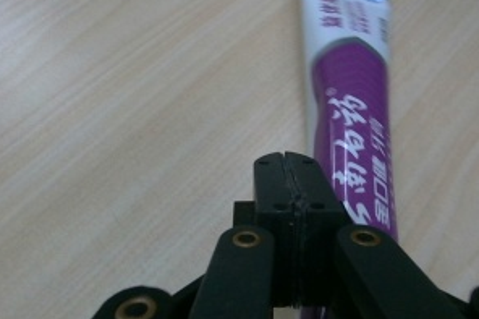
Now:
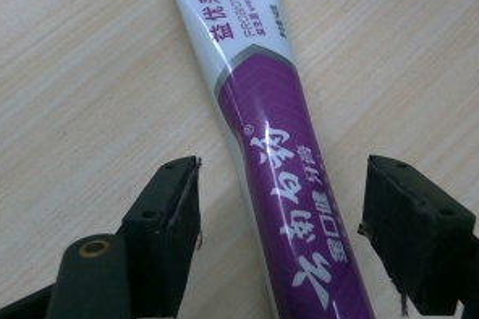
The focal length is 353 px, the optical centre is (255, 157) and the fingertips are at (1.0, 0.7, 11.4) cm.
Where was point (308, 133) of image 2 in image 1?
[383, 112]
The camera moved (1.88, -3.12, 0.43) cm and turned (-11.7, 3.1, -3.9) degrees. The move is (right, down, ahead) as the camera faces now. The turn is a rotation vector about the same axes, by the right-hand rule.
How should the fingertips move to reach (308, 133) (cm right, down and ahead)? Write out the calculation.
In image 1: (383, 112)
Lens distortion: small
Without the rotation = (383, 112) rotated by (11.7, -3.1, 3.9) degrees = (372, 46)
Disparity in y = 46 - 133 = -87 px
Pixels from centre = 46 - 157 = -111 px
Depth = (focal length * move down - pixels from centre * move ahead) / disparity = (353 * (-3.12) - (-111) * 0.43) / (-87) = (-1101.36 - (-47.73)) / (-87) = -1053.63 / (-87) = 12.1 cm
Right of the camera = (x - centre x) * depth / focal length = (308 - 255) * 12.1 / 353 = 1.8 cm
Down from the camera = (y - centre y) * depth / focal length = (133 - 157) * 12.1 / 353 = -0.8 cm
From the fingertips = (right, down, depth) - fingertips = (1.8, -0.8, 12.1) - (1.0, 0.7, 11.4) = (0.8, -1.5, 0.7) cm
Between the fingers? maybe
